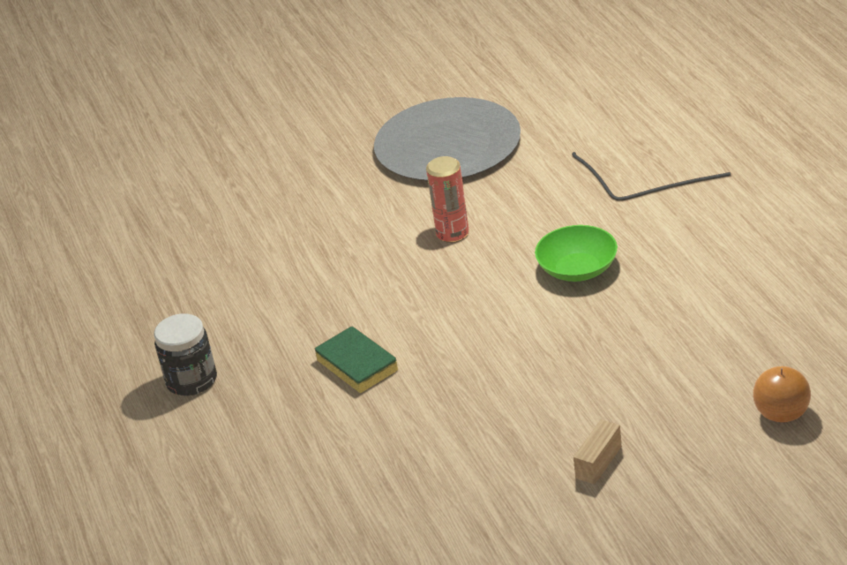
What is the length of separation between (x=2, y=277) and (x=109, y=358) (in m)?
0.317

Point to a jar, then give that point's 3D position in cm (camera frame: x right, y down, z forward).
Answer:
(184, 355), at (-34.3, 10.4, 264.5)

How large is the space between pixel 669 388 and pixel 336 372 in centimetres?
48.2

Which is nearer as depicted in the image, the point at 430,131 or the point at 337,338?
the point at 337,338

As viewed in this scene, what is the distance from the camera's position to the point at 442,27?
11.318 feet

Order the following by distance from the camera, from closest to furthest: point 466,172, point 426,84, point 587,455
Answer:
1. point 587,455
2. point 466,172
3. point 426,84

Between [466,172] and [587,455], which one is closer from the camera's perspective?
[587,455]

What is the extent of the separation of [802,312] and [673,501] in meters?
0.423

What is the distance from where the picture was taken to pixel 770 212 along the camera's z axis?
2870 millimetres

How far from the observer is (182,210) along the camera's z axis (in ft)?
10.106

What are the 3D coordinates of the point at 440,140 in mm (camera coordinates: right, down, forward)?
(29, -241, 3140)

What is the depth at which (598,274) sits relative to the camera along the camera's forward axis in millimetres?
2767

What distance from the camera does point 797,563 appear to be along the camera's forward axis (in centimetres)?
229.3

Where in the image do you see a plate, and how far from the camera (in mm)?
[447, 134], 3153 mm

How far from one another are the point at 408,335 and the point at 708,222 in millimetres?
515

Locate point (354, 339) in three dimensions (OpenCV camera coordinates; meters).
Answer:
(-0.102, 0.084, 2.714)

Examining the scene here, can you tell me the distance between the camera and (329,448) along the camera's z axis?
2569 mm

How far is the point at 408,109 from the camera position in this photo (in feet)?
10.521

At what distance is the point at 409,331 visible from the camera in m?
2.751
